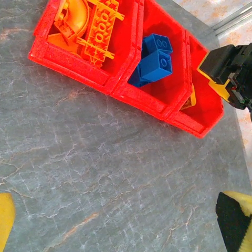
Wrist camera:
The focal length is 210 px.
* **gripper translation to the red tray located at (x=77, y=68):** 4.8 cm left, 2.3 cm up and 20.3 cm forward
